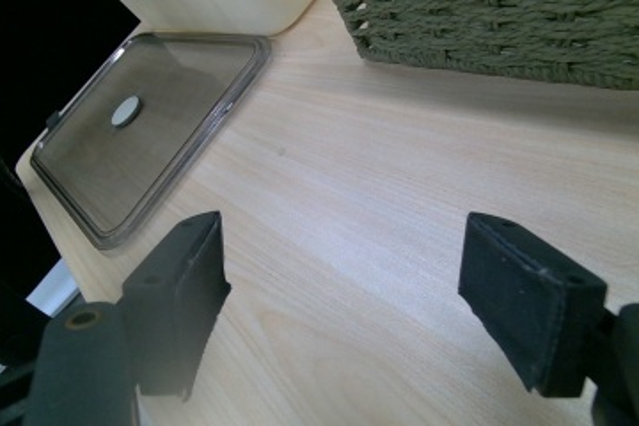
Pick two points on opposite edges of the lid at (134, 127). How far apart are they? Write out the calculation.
Real size ≈ 20.5 cm
Endpoints: (66, 208), (214, 35)
Size in pixels = √((214 - 66)² + (208 - 35)²) = 228 px
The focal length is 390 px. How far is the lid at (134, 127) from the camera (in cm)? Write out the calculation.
Depth = focal length · real size / size in pixels = 390 · 20.5 / 228 = 35.1 cm
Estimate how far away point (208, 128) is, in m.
0.283
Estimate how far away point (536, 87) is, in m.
0.169
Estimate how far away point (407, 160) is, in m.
0.185
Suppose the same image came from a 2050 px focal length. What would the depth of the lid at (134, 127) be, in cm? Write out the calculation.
Depth = focal length · real size / size in pixels = 2050 · 20.5 / 228 = 184.3 cm
